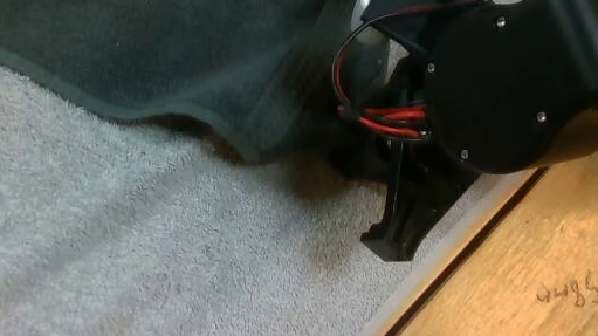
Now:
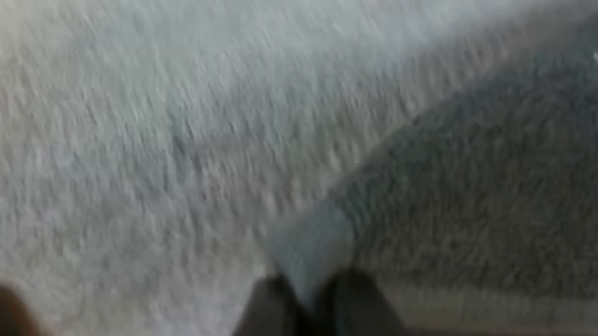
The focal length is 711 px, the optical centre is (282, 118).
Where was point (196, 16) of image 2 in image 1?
out of view
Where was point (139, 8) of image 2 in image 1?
out of view
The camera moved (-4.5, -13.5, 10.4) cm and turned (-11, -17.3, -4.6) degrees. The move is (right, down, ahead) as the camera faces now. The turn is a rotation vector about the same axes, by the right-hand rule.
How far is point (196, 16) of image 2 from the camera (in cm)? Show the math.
Match in image 1: out of view, so can't triangulate
Depth: about 24.9 cm
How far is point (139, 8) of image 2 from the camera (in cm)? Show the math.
Match in image 1: out of view, so can't triangulate
Depth: about 24.6 cm
